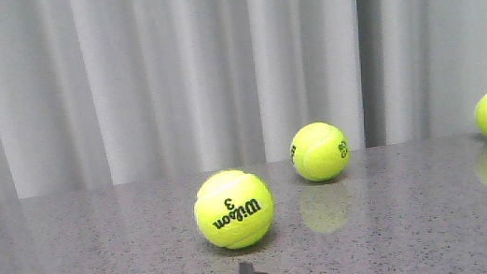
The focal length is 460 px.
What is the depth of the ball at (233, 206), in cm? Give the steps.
Real span ≈ 6.6 cm
Edges: (233, 170), (233, 249)
Span in the image = 249 - 170 = 79 px
Distance from the camera = focal length * real span / span in the image = 460 * 6.6 / 79 = 38.4 cm
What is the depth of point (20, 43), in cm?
61.7
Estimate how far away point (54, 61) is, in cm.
63.6
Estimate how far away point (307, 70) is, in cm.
66.0
